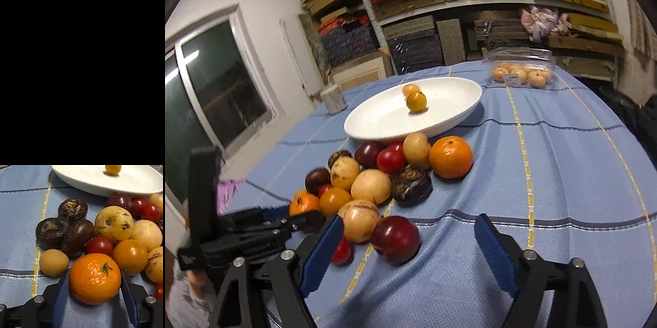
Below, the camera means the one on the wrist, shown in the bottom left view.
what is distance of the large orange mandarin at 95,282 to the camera 9.8 cm.
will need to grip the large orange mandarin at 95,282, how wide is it 4.2 cm.
